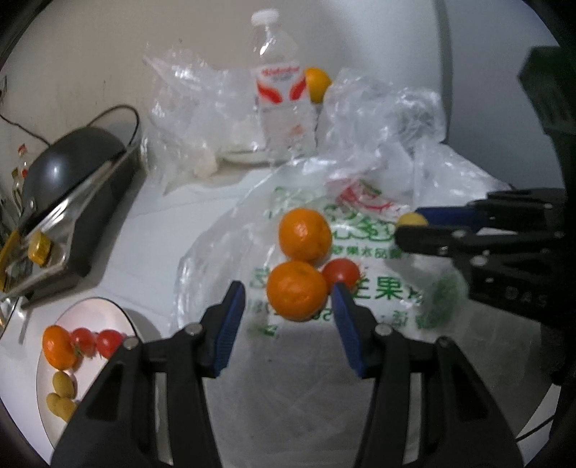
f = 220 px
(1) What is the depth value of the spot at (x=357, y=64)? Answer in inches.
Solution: Roughly 18.2 in.
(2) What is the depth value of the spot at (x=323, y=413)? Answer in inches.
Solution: Roughly 3.7 in.
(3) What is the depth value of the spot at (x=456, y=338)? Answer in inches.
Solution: Roughly 4.2 in.
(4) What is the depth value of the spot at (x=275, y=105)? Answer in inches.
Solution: Roughly 8.1 in.
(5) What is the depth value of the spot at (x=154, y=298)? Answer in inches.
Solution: Roughly 6.9 in.
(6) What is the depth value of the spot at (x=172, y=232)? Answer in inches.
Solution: Roughly 9.8 in.
